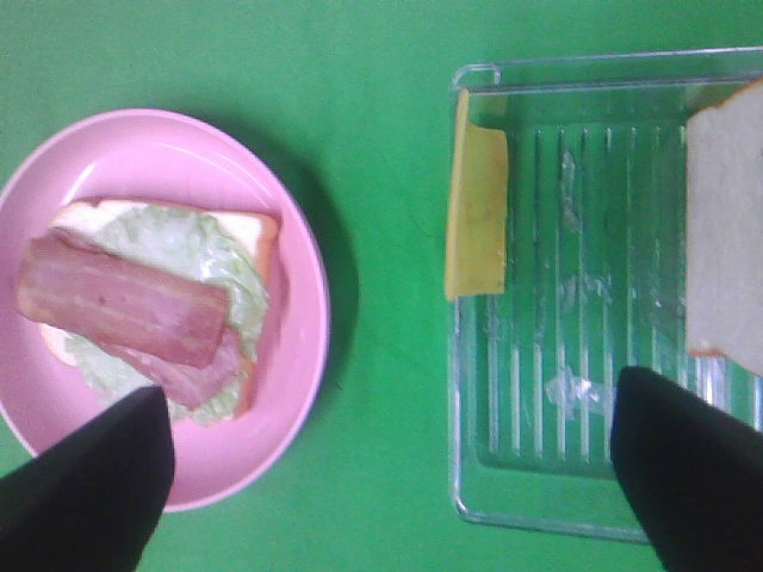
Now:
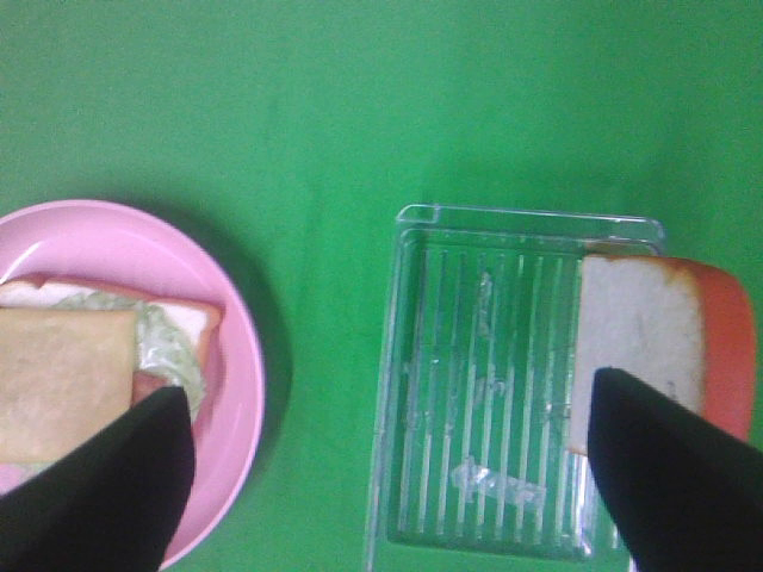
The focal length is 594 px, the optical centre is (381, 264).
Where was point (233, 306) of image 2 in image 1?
[289, 214]
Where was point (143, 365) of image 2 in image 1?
[203, 276]
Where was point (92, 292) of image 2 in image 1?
[145, 206]
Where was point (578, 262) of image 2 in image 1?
[681, 129]
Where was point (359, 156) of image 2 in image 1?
[414, 36]
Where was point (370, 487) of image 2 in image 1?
[451, 405]
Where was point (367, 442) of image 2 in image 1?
[445, 355]
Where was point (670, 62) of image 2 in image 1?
out of view
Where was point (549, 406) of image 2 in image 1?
[658, 305]
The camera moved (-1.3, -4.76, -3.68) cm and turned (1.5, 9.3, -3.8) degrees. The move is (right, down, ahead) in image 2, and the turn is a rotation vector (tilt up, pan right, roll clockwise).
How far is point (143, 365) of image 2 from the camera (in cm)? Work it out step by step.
Match in image 1: (203, 276)
Lens distortion: small
Corrected for the turn = (203, 276) rotated by (-1.5, -9.3, 3.8) degrees = (90, 277)
Disparity in y = 277 - 365 = -88 px
Pixels from centre = 277 - 264 = 13 px
Depth = (focal length · move down - pixels from centre · move ahead) / disparity = (594 · (-4.76) - 13 · (-3.68)) / (-88) = (-2827.44 - (-47.84)) / (-88) = -2779.6 / (-88) = 31.6 cm
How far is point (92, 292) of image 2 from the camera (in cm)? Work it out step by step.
Match in image 1: (145, 206)
Lens distortion: small
Corrected for the turn = (145, 206) rotated by (-1.5, -9.3, 3.8) degrees = (30, 197)
Disparity in y = 197 - 292 = -95 px
Pixels from centre = 197 - 264 = -67 px
Depth = (focal length · move down - pixels from centre · move ahead) / disparity = (594 · (-4.76) - (-67) · (-3.68)) / (-95) = (-2827.44 - 246.56) / (-95) = -3074 / (-95) = 32.4 cm
